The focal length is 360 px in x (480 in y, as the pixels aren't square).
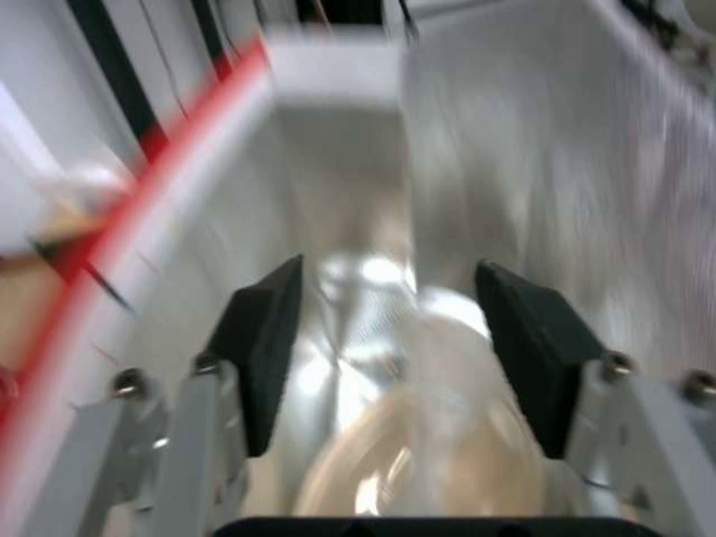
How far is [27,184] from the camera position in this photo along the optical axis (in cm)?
61.1

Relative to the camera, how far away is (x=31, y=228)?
663 millimetres

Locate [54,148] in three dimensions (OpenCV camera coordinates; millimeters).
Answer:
(-543, -155, 638)

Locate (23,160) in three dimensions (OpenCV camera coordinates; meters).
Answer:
(-0.556, -0.129, 0.593)

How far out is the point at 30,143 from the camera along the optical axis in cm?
60.3

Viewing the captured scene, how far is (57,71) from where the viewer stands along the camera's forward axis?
2.159ft

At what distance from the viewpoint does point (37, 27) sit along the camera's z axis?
0.63 m

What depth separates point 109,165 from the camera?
22.54 inches

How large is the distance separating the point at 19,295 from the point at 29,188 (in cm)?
15.6

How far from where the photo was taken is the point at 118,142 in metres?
0.78

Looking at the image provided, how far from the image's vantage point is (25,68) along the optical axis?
1.973ft

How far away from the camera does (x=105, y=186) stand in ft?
1.90

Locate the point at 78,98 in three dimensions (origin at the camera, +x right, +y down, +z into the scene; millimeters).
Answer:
(-545, -243, 696)
